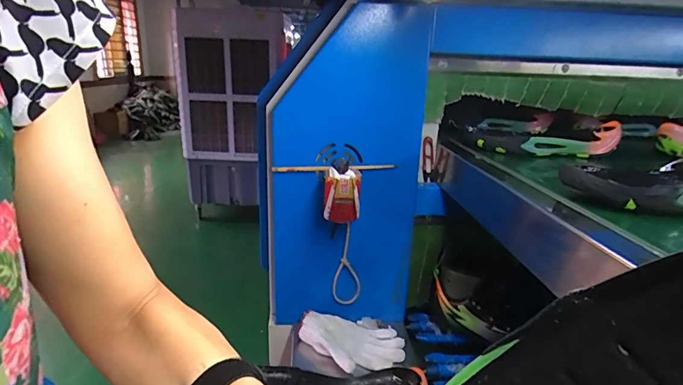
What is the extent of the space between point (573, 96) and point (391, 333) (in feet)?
1.96

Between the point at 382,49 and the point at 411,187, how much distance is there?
0.856 ft

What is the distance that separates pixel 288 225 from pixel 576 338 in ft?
2.27

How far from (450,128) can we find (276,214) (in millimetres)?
501

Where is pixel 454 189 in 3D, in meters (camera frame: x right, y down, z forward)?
(0.205, -0.005, 0.745)

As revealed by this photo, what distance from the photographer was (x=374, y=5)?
27.53 inches

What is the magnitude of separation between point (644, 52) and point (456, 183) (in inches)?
27.14

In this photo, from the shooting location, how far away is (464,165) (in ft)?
2.24

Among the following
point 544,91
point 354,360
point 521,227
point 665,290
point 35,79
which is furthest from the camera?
point 544,91

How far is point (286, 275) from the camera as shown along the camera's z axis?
854mm

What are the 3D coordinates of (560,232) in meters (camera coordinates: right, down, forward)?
(0.226, 0.041, 0.424)

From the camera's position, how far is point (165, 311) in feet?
1.04

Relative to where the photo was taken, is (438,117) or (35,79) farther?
(438,117)

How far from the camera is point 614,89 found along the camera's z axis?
79.0cm

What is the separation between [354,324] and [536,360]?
69.5cm

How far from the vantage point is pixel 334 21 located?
2.473 feet

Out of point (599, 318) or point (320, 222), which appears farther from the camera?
point (320, 222)

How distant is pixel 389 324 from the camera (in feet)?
2.74

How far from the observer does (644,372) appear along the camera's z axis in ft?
0.47

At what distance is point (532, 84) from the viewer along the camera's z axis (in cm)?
83.4

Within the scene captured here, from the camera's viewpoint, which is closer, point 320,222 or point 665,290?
point 665,290

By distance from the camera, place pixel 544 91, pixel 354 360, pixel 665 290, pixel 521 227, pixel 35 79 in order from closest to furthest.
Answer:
1. pixel 665 290
2. pixel 35 79
3. pixel 521 227
4. pixel 354 360
5. pixel 544 91

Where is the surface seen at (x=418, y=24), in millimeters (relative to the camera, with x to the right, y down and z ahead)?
(135, -293, 716)
